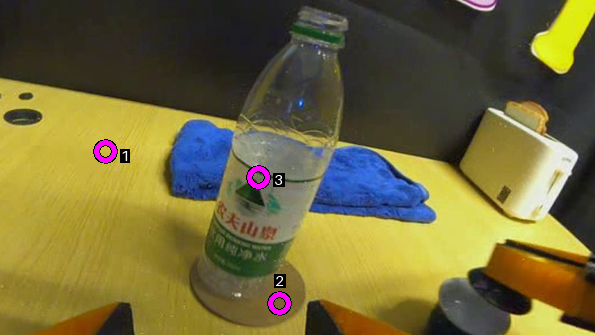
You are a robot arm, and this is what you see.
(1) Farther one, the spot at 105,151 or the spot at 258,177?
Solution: the spot at 105,151
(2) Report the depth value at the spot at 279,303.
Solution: 29.4 cm
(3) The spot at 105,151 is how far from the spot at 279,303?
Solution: 28.7 cm
